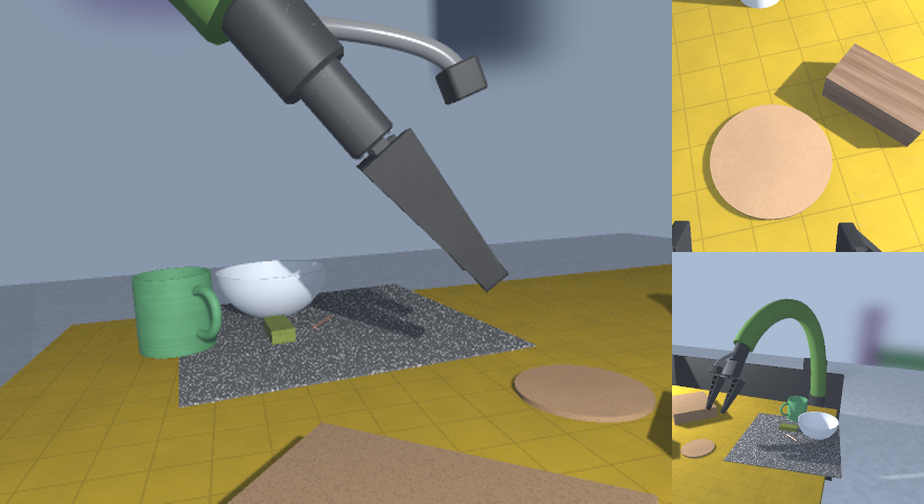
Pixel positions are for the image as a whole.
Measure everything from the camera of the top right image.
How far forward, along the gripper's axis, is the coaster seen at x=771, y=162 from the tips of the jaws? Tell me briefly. It's 4.6 inches.
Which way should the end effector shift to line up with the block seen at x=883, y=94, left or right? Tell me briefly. Right.
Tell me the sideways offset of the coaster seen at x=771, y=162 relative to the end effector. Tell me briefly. 0.2 inches right.
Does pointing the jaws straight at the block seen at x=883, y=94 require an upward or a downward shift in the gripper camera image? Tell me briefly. Move up in the image.
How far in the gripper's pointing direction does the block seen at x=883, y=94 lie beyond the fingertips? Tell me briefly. About 5.0 inches along the axis.
